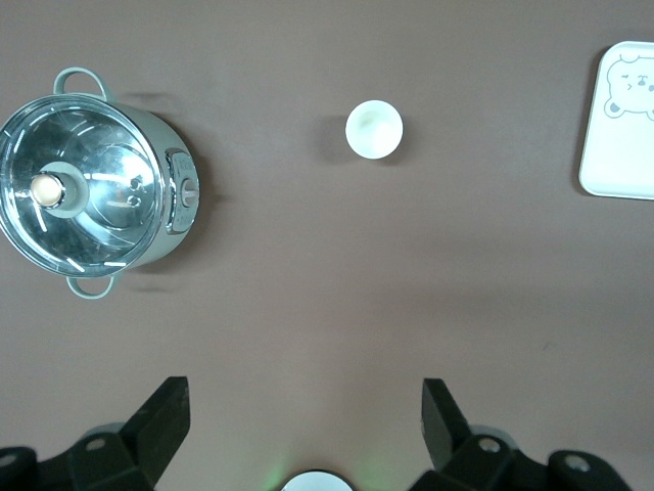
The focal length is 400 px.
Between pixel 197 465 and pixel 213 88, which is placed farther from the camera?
pixel 197 465

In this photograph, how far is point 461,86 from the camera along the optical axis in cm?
59.6

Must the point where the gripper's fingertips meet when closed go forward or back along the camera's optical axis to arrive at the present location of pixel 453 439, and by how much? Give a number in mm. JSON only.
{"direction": "back", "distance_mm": 51}

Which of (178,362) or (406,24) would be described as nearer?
(406,24)

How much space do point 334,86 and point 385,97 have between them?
8.0 cm

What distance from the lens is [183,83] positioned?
616 mm

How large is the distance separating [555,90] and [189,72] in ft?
1.834

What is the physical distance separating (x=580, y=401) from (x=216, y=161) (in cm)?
73.2

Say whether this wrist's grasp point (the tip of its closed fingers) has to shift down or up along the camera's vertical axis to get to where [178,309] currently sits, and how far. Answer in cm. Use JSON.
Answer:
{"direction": "down", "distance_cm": 4.0}

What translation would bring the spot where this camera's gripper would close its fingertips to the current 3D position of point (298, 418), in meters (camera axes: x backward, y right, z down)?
(-0.539, -0.046, 0.239)

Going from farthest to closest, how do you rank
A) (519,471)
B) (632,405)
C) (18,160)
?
(632,405) → (18,160) → (519,471)

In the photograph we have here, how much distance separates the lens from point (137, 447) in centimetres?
11.6

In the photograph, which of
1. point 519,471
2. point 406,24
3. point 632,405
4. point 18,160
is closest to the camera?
point 519,471

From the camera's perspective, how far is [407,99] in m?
0.604

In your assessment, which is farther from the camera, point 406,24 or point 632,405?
point 632,405

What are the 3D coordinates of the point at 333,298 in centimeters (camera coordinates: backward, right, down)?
(-66.2, 0.6, 8.0)

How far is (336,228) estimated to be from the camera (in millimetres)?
643

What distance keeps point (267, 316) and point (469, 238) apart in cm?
35.8

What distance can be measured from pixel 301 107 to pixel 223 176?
6.53 inches

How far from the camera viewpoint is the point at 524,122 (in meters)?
0.599

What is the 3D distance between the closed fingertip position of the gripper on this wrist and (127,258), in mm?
468

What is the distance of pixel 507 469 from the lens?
98mm

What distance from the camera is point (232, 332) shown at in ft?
2.239

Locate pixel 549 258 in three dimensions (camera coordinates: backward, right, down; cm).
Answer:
(-63.2, 35.2, 1.3)

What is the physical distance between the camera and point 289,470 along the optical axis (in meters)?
0.723

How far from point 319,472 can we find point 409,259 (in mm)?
421

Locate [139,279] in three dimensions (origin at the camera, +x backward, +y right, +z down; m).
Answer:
(-0.675, -0.327, 0.051)
